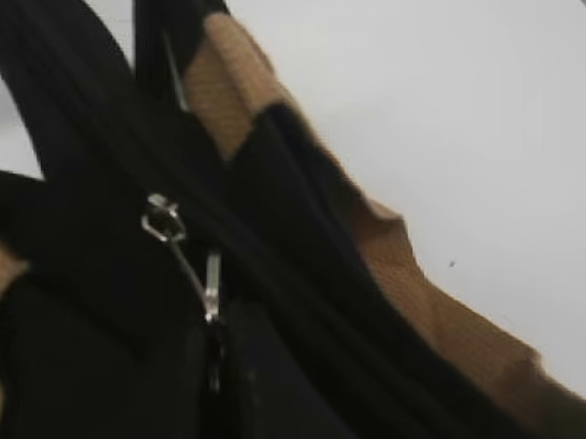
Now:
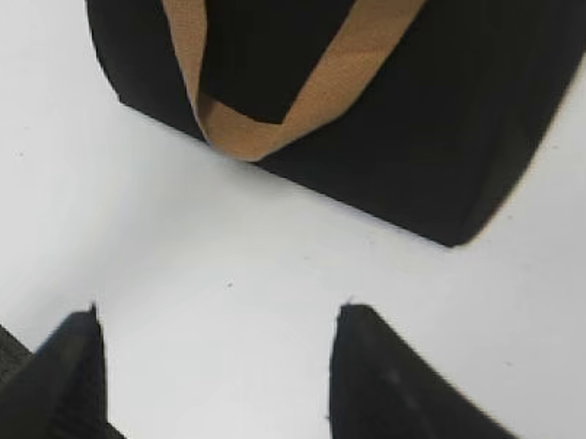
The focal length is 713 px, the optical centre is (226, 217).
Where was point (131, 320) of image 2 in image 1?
out of view
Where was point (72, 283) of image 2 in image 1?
out of view
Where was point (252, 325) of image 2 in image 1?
out of view
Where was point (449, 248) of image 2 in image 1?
out of view
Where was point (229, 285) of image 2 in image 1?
out of view
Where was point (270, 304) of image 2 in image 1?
out of view
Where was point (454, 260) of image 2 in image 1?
out of view
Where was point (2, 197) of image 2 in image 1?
out of view
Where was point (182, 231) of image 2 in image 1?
out of view
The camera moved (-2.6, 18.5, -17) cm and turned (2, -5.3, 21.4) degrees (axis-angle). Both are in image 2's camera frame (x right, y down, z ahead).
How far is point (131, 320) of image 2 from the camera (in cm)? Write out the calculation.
Match in image 1: out of view, so can't triangulate
Depth ≈ 40.4 cm
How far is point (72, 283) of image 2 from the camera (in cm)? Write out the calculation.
Match in image 1: out of view, so can't triangulate
Depth ≈ 42.0 cm
